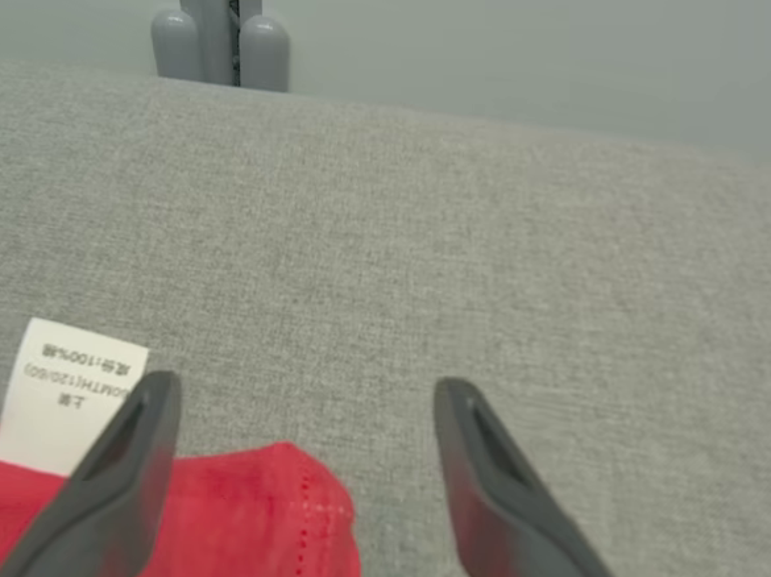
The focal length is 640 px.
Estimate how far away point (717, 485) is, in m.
0.149
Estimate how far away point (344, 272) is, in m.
0.183
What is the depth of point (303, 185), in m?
0.208
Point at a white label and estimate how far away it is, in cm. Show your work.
Pixel: (79, 369)
Opposite edges: (50, 472), (88, 332)
Size in pixels = √((88 − 50)² + (472 − 332)²) = 145 px
True size ≈ 3.0 cm
Distance from the camera = focal length × true size / size in pixels = 640 × 3.0 / 145 = 13.2 cm
